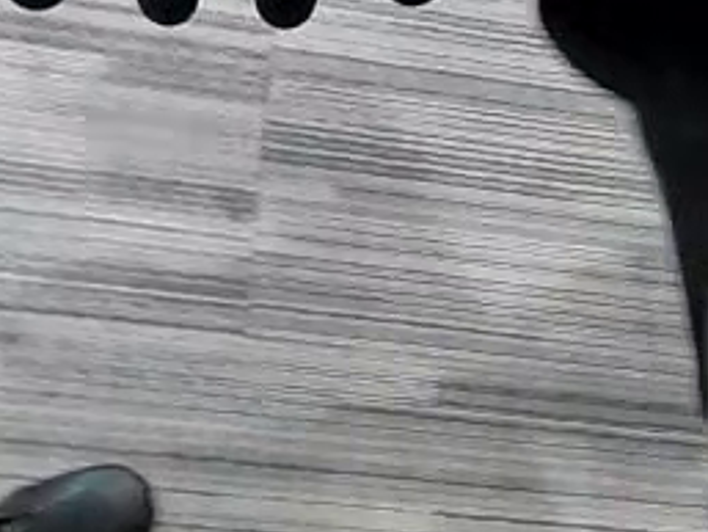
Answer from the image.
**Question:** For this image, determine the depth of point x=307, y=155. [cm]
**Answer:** 68.0 centimetres

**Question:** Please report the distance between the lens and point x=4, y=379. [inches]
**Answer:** 24.0 inches

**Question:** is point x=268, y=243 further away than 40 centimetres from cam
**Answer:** yes

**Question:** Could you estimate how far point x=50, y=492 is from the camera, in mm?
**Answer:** 584 millimetres

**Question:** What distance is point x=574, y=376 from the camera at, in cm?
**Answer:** 69.5 centimetres

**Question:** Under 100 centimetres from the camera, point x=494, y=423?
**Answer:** yes

